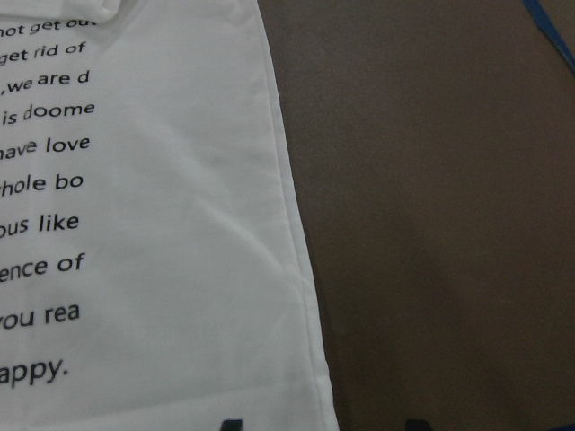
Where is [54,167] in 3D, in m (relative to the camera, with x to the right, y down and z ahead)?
(-0.119, -0.024, 0.211)

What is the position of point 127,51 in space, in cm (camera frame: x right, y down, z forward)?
(-9.4, -9.5, 24.2)

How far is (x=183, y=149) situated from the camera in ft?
0.707

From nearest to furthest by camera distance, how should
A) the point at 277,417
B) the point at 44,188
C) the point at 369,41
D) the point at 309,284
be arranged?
1. the point at 277,417
2. the point at 309,284
3. the point at 44,188
4. the point at 369,41

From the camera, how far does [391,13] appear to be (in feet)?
0.822

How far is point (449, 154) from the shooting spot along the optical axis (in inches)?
8.29

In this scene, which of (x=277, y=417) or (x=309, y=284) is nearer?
(x=277, y=417)

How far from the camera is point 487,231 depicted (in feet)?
0.637

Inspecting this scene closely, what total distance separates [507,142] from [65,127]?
23.1 cm

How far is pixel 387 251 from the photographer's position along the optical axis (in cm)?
19.1

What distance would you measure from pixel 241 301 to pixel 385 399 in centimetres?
7.2

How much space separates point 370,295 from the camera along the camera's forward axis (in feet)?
0.601

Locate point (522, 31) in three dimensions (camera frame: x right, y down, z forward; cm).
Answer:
(13.7, -10.7, 24.3)

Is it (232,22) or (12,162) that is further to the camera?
(232,22)

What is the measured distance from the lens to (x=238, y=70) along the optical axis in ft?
0.774

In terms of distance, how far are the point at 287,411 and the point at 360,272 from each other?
2.59 inches

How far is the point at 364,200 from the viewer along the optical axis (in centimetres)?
20.2

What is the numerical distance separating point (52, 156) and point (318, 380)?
17.1cm

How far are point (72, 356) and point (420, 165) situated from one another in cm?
18.2

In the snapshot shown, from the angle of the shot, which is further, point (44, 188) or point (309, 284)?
point (44, 188)

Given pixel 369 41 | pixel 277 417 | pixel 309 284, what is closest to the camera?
pixel 277 417

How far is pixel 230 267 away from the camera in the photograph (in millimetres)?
188

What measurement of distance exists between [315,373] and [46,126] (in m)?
0.186
